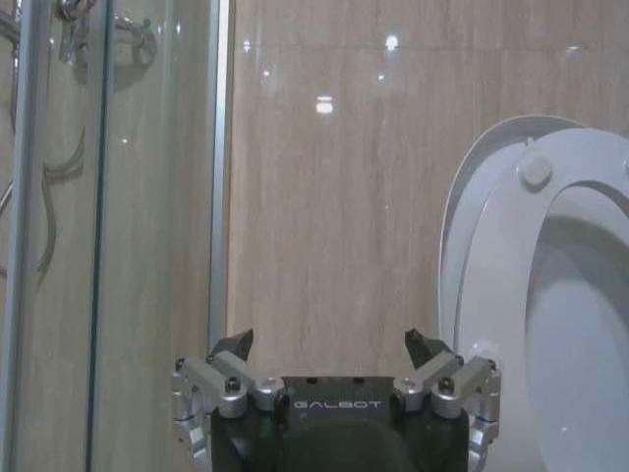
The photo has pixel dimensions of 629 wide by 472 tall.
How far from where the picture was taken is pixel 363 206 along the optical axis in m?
0.709

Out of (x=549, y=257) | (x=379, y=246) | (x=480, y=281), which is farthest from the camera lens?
(x=379, y=246)

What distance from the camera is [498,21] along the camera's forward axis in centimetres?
73.5

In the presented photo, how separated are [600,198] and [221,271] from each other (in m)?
0.675

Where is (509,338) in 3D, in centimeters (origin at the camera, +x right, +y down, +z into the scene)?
(23.4, 8.9, 37.8)

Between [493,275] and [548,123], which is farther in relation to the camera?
[548,123]

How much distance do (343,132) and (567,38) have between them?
538mm

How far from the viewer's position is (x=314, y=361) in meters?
0.679

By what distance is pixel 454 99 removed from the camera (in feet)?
2.362

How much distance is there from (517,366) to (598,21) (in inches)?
28.54

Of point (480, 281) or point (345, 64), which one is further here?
point (345, 64)

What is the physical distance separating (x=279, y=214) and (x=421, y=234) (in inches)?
12.36

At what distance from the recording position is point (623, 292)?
0.452 metres

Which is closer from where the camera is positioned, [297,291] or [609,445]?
[609,445]

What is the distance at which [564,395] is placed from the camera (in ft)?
1.493

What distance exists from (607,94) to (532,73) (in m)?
0.164

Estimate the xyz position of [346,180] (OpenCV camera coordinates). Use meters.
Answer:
(0.071, -0.100, 0.719)

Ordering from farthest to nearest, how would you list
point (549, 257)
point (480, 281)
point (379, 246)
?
point (379, 246) > point (549, 257) > point (480, 281)

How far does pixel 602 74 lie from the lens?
706mm

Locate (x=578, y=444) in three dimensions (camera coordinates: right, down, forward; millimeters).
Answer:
(374, 217, 445)

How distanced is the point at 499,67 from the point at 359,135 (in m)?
0.343

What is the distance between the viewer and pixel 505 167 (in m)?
0.454

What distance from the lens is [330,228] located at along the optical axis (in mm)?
709
